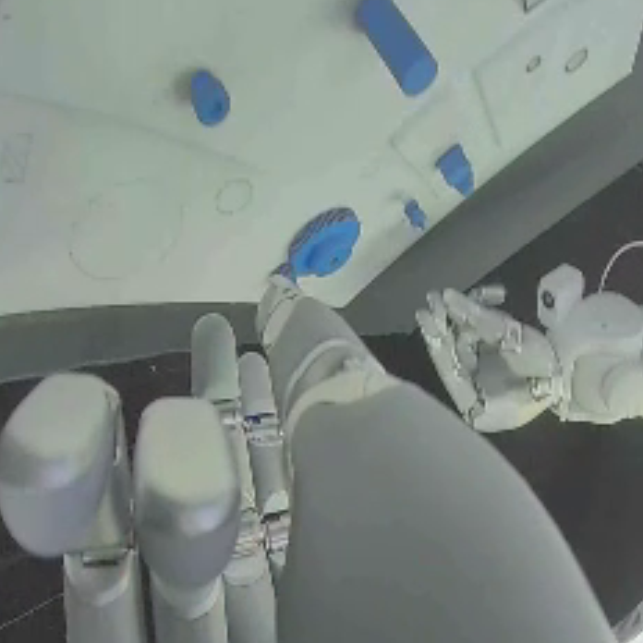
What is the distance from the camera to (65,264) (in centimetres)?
18.3

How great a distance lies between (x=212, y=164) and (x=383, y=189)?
0.148m

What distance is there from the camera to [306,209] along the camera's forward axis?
269 mm

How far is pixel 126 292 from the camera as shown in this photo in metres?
0.233

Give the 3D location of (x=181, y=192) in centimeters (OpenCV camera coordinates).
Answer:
(-7.5, -5.8, 19.7)

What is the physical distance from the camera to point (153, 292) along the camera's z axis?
9.84 inches

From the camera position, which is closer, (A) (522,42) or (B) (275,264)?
(A) (522,42)

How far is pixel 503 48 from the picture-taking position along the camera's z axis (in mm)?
207

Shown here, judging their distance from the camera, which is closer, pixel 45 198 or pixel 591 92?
pixel 45 198

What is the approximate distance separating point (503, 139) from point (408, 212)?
0.340 feet

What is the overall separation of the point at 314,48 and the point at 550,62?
0.186 m

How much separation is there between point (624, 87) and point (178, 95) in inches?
16.81

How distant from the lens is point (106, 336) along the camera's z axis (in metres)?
0.254

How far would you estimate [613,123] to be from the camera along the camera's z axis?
1.218 feet

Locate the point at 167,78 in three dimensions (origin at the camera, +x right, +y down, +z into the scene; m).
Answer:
(-0.061, -0.081, 0.139)

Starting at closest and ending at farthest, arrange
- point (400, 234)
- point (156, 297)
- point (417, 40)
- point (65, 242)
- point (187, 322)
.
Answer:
point (417, 40) → point (65, 242) → point (156, 297) → point (187, 322) → point (400, 234)

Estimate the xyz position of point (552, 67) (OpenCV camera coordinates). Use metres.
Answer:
(0.165, -0.164, 0.235)

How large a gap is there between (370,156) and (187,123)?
0.429ft

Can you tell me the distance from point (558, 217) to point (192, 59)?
701 millimetres

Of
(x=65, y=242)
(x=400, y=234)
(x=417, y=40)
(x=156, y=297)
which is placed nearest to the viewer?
(x=417, y=40)

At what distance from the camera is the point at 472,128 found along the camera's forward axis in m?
0.271

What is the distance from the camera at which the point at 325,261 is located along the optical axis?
0.990ft

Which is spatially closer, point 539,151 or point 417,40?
point 417,40
